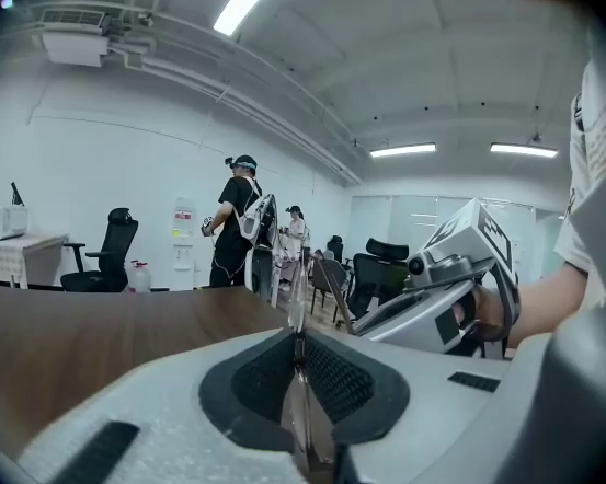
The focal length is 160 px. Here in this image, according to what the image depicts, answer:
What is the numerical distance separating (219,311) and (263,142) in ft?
9.67

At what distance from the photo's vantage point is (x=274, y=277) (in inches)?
80.31

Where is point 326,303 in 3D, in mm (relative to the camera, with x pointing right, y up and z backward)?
(374, -994, -2554)

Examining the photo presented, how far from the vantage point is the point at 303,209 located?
349.2 centimetres

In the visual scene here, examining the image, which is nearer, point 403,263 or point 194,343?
point 194,343

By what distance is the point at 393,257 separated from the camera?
119.6 centimetres

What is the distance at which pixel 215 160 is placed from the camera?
82.05 inches

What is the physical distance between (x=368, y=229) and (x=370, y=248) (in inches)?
119.02

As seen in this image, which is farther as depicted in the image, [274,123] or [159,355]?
[274,123]

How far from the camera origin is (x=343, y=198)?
15.211 feet

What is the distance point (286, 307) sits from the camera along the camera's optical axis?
7.351 ft

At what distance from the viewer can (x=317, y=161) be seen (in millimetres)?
3734

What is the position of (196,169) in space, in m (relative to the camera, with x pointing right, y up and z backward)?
(-1.431, 1.003, -1.913)

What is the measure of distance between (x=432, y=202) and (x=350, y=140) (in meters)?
2.36

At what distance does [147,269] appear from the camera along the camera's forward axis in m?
1.41

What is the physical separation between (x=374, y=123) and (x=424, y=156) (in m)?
1.39

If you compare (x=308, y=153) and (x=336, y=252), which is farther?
(x=336, y=252)

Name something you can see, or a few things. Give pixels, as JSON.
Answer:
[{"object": "glasses", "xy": [297, 299]}]
